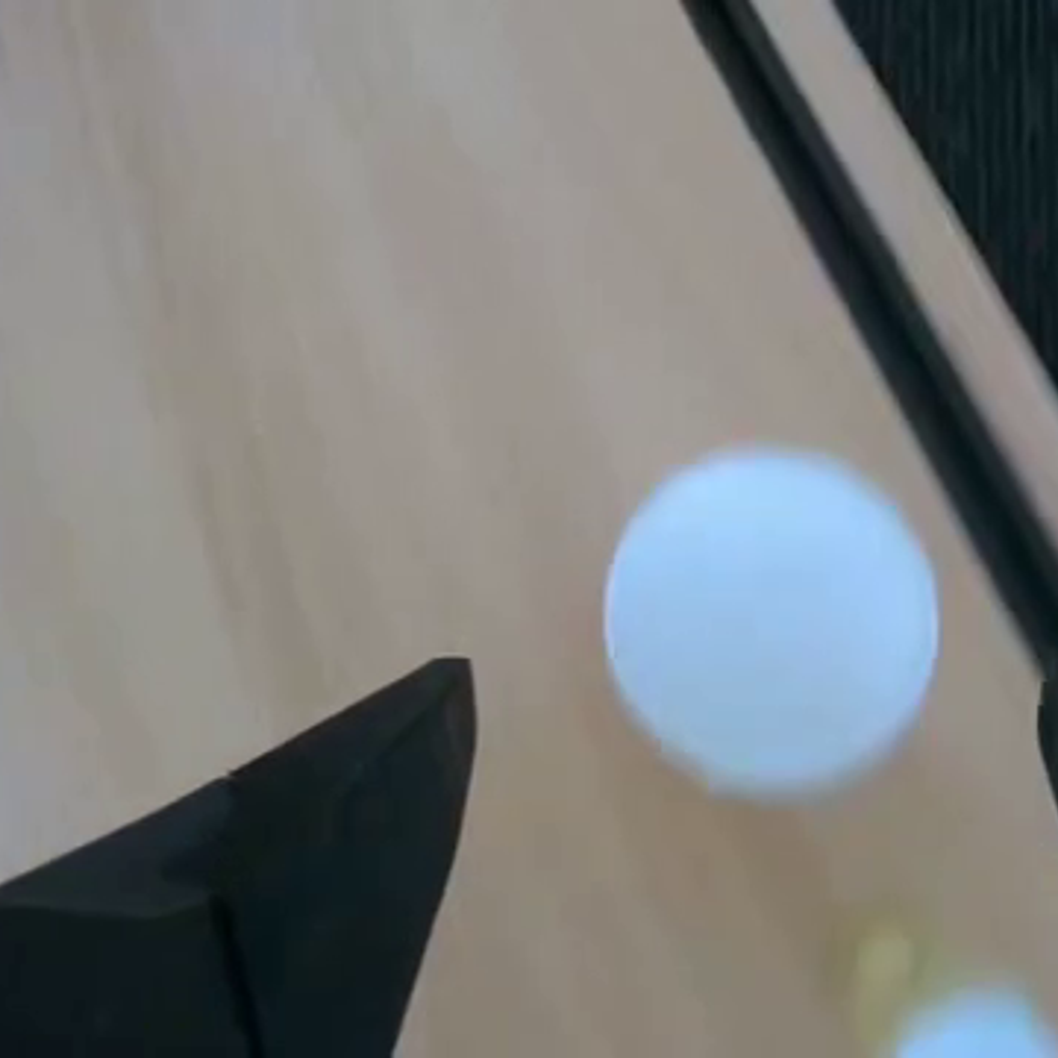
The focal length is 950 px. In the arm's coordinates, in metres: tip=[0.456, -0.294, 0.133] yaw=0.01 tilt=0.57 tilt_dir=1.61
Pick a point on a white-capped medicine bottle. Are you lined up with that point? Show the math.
White-capped medicine bottle: at (771, 615)
Going straight down, the gripper lands at: (754, 698)
Gap right in the picture: about 0.002 m
Gap up in the picture: about 0.011 m
Picture right, in the arm's axes = (cos(yaw), sin(yaw)) = (cos(0.01), sin(0.01)) = (1.000, 0.010)
Picture up, in the arm's axes = (-sin(yaw), cos(yaw)) = (-0.010, 1.000)
Move = gap right * picture right + gap up * picture up = 0.002 * (1.000, 0.010) + 0.011 * (-0.010, 1.000) = (0.002, 0.011) m
Target = tip + move = (0.456, -0.294) + (0.002, 0.011) = (0.458, -0.283) m
Length of the move = sqrt(0.002^2 + 0.011^2) = 0.011 m
Lined up (within 0.02 m)? 0.011 < 0.02, so yes
